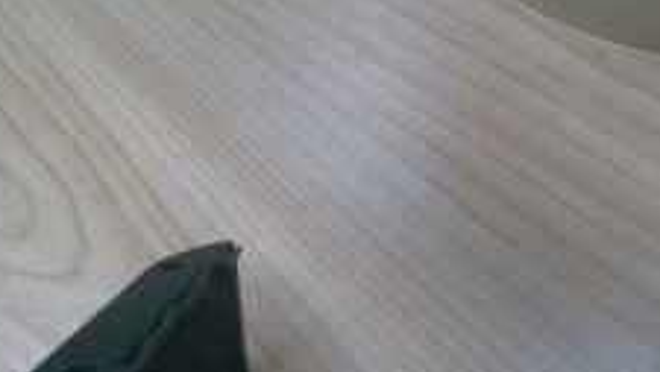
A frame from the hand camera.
Which is closer to where the photo was taken from, the point at (x=497, y=326) or the point at (x=288, y=103)?
(A) the point at (x=497, y=326) (B) the point at (x=288, y=103)
-> A
What's the z-distance of the point at (x=244, y=65) from the camera?
(A) 22.7 centimeters (B) 13.8 centimeters
-> B
From the camera, how far is the point at (x=341, y=21)?
(A) 14.2 centimeters (B) 6.6 centimeters
-> A
Judging from the image, how far is the point at (x=470, y=86) from the point at (x=497, y=326)?
(A) 5.1 centimeters (B) 3.0 centimeters
-> A
The point at (x=277, y=103) closer than 20 centimeters to the lens?
(A) No (B) Yes
-> B
The point at (x=183, y=162) from the point at (x=288, y=103), distance?
(A) 2.3 centimeters (B) 1.2 centimeters
-> A
From where this photo was taken, how far away is the point at (x=183, y=162)?
(A) 12.6 centimeters (B) 5.9 centimeters (C) 4.0 centimeters (D) 8.6 centimeters
-> A
